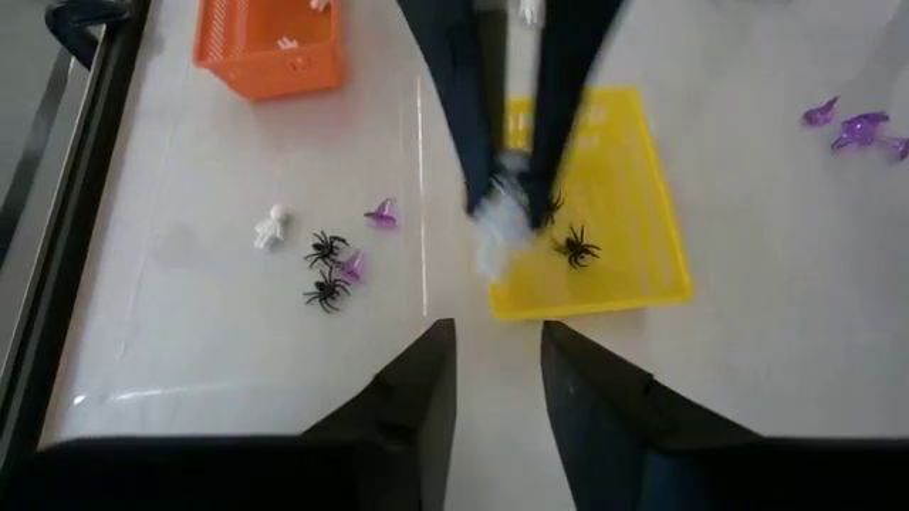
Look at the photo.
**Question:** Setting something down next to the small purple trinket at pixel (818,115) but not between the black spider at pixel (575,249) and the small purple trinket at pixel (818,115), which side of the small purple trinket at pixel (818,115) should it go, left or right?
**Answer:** right

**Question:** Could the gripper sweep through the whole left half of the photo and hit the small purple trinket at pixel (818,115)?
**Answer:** no

